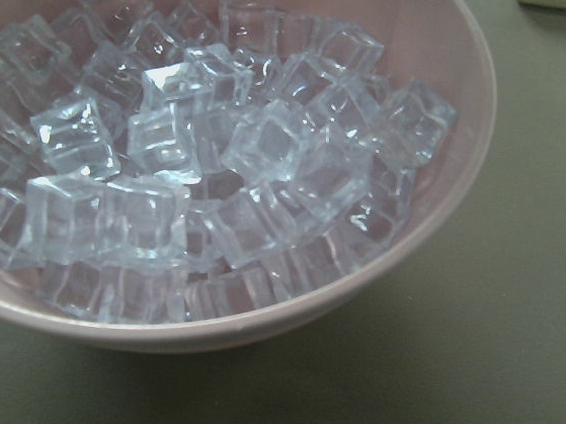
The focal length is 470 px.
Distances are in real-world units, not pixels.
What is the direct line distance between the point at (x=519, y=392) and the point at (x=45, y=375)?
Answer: ~192 millimetres
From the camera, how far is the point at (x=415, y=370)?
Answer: ~197 millimetres
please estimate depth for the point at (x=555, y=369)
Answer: ~200 millimetres
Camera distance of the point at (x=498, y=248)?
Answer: ~228 millimetres
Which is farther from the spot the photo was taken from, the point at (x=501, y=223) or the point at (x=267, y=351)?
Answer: The point at (x=501, y=223)
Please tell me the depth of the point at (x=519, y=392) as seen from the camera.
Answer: ~194 millimetres
